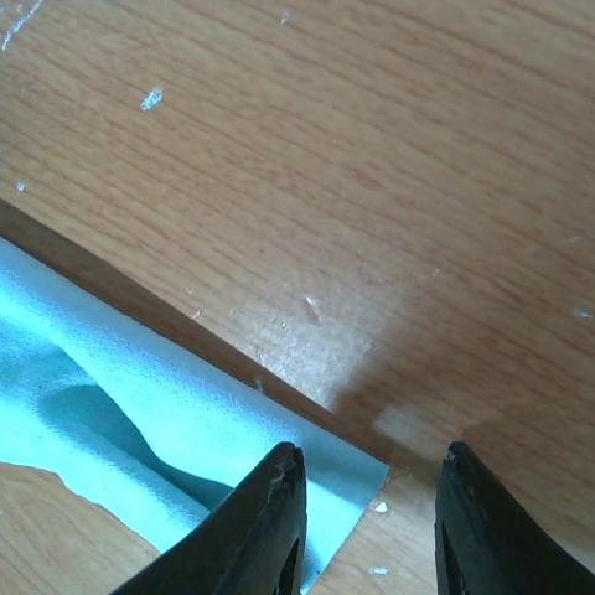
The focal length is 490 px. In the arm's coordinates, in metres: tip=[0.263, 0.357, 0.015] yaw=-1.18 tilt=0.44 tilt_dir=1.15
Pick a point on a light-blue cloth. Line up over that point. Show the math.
Light-blue cloth: pixel (83, 396)
Where the gripper would land: (380, 449)
Offset right in the picture ≈ -0.071 m
Offset up in the picture ≈ 0.006 m
Picture right, in the arm's axes = (cos(yaw), sin(yaw)) = (cos(-1.18), sin(-1.18)) = (0.381, -0.925)
Picture up, in the arm's axes = (-sin(yaw), cos(yaw)) = (0.925, 0.381)
Move = offset right × picture right + offset up × picture up = -0.071 × (0.381, -0.925) + 0.006 × (0.925, 0.381) = (-0.022, 0.068) m
Goal = tip + move = (0.263, 0.357) + (-0.022, 0.068) = (0.241, 0.425) m
Distance to move = √((-0.022)² + 0.068²) = 0.071 m
Lined up to begin with (within 0.02 m)? 0.071 ≥ 0.02, so no
